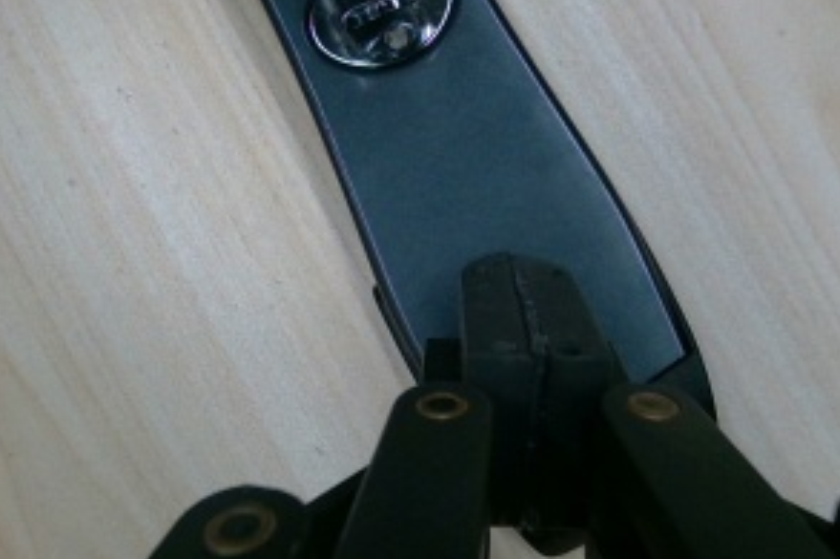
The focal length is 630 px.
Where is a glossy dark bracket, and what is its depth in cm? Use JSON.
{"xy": [471, 176], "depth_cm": 11.4}
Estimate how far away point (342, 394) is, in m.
0.127
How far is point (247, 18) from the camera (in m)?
0.132
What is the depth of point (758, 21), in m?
0.131
